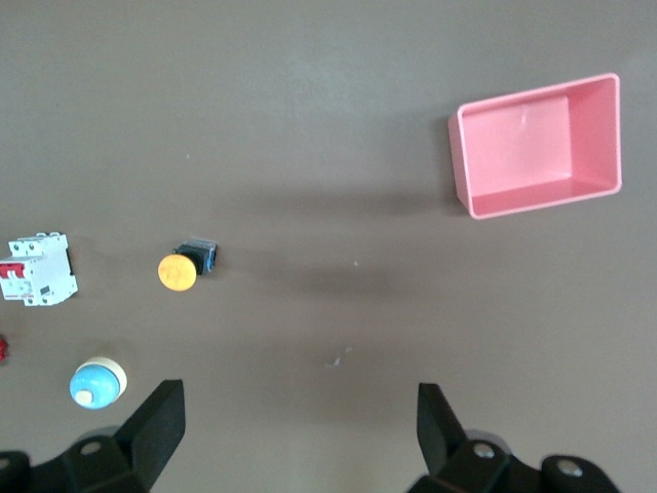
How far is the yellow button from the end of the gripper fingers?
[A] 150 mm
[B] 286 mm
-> [B] 286 mm
